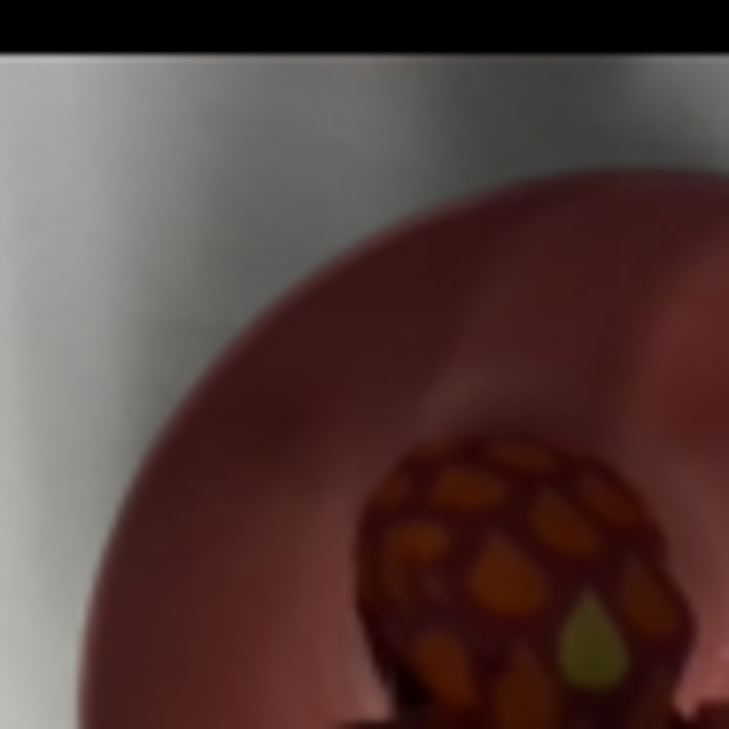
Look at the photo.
Prompt: Could you estimate how far the spot at pixel (601, 275) is from the camera?
Response: About 18.5 cm.

Prompt: Distance of the spot at pixel (27, 430) from the lens?
Response: About 20.2 cm.

Prompt: Length of the straight line joining the spot at pixel (252, 298) and the spot at pixel (484, 407)?
Response: About 5.5 cm.

Prompt: How far into the scene is the spot at pixel (484, 407), counting from the camera?
Response: About 20.4 cm.

Prompt: How far is the spot at pixel (616, 329) away from the spot at pixel (601, 275)?
Response: About 1.7 cm.

Prompt: What's the camera's distance to the spot at pixel (81, 151)?
Response: About 20.5 cm.

Prompt: What is the distance between the spot at pixel (27, 430) and the spot at pixel (81, 151), measured point to point?
Response: About 5.9 cm.

